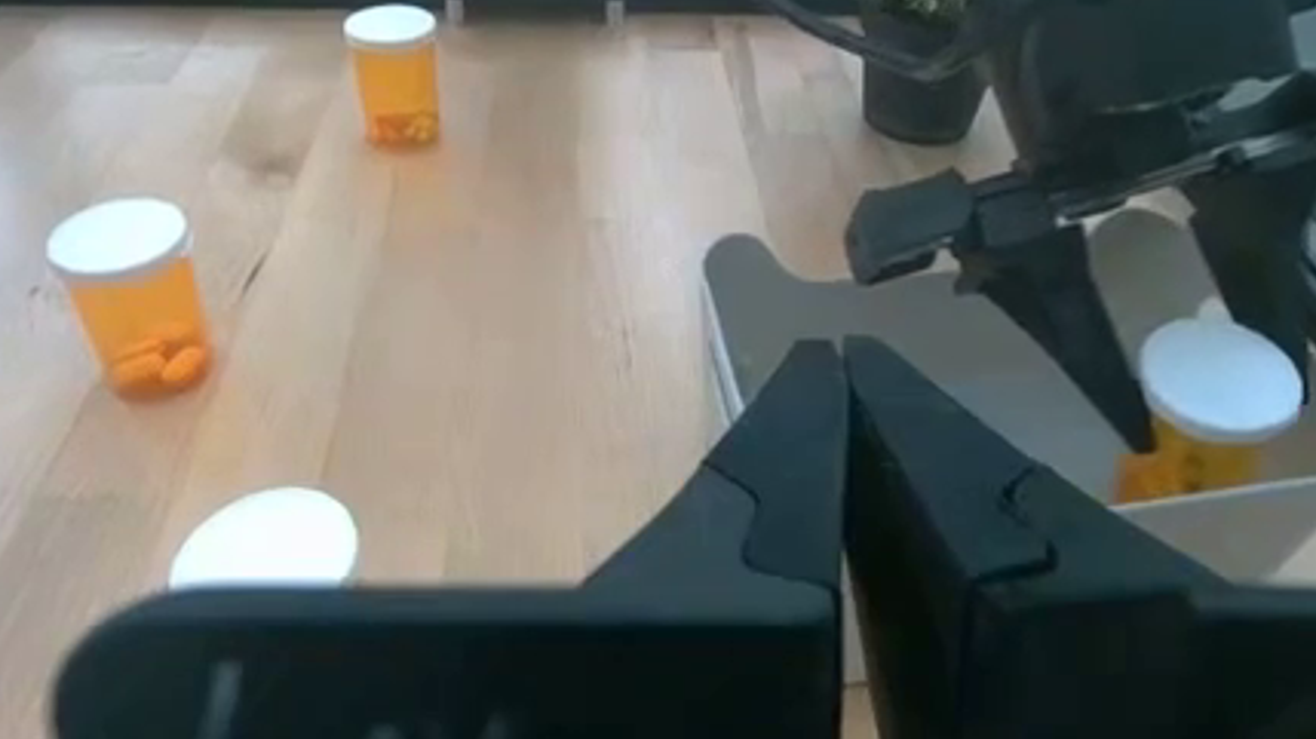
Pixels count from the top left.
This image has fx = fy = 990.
Q: Compared to 3 centimetres, is the white cap at (1219, 378) wider? Write 1 for yes and 0 for no.
A: 1
Q: Determine whether the pill bottle at (115, 246) or the white cap at (1219, 378) is closer to the camera.
A: white cap
Q: Before I go further, how long is the pill bottle at (115, 246)? I need it in cm. Just the number.
A: 7.5
